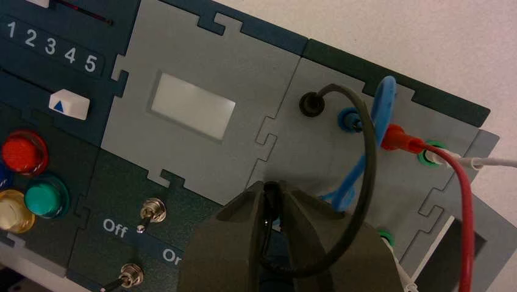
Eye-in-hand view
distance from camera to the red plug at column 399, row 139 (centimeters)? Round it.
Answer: 13 centimeters or so.
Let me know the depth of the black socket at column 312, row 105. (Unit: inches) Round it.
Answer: Approximately 6 inches.
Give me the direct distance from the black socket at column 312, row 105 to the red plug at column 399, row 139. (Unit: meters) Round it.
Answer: Estimated: 0.05 meters.
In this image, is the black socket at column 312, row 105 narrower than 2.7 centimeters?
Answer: Yes.
